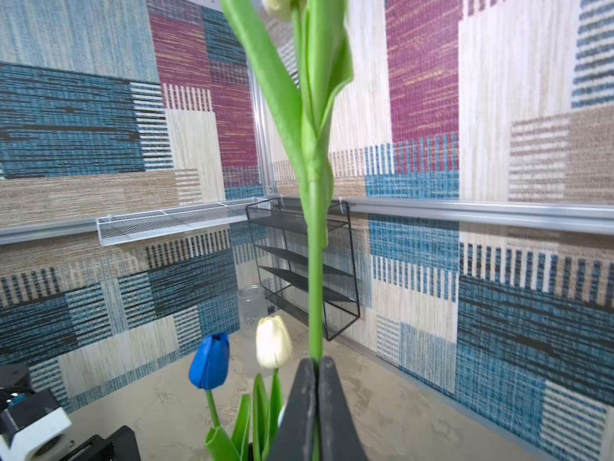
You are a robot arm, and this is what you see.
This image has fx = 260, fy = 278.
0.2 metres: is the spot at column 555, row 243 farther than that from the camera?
yep

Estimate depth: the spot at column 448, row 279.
52.0 centimetres

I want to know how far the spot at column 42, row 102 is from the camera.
58.7 centimetres

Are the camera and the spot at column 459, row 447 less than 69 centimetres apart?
yep

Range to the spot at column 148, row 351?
77.1 centimetres

